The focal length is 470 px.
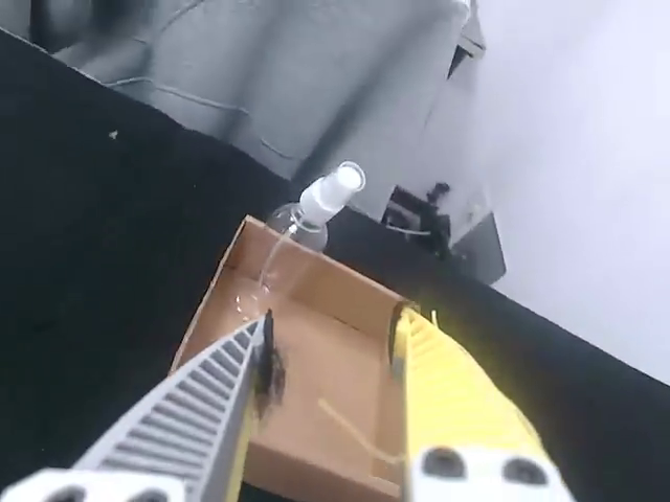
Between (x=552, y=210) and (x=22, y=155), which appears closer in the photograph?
(x=22, y=155)

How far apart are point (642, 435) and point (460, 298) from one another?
24.2 centimetres

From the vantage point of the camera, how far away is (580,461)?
1.416 feet

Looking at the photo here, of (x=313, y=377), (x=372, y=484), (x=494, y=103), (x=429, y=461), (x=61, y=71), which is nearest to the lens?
(x=429, y=461)

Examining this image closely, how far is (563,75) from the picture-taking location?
48.52 inches

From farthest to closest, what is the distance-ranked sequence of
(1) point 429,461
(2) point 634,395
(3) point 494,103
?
(3) point 494,103
(2) point 634,395
(1) point 429,461

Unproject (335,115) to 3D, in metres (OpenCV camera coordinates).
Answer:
(0.016, -0.159, 0.583)

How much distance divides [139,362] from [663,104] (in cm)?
110.5

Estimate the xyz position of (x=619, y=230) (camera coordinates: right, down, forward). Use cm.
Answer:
(64.6, -3.2, 104.2)

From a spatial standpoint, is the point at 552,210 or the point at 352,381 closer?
the point at 352,381

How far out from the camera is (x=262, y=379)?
0.379 ft

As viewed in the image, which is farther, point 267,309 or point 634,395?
point 634,395

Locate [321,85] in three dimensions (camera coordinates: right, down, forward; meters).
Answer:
(-0.001, -0.185, 0.551)

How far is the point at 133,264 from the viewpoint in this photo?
346 millimetres

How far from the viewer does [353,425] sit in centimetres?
33.7

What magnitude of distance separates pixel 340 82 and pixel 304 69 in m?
0.04

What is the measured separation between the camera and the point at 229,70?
0.53 m

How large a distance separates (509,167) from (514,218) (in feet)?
0.49

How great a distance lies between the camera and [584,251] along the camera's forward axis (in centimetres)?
111.4

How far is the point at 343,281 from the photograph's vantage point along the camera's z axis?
364mm

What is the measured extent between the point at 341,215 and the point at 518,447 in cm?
42.6

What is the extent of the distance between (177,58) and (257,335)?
48.7 cm

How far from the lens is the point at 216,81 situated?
53.4 cm
